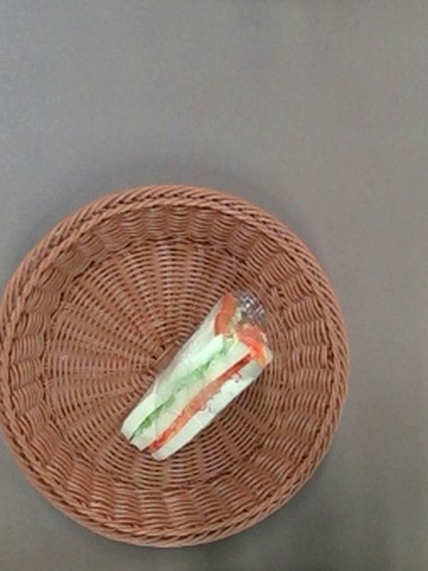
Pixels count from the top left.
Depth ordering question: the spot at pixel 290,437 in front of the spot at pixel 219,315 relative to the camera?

No.

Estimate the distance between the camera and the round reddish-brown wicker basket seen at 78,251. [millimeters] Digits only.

532

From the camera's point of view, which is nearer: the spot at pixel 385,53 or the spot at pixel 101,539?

spot at pixel 101,539

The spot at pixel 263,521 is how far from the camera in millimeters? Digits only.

594

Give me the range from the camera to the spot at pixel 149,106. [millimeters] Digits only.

589

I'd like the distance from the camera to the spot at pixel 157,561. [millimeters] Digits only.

570

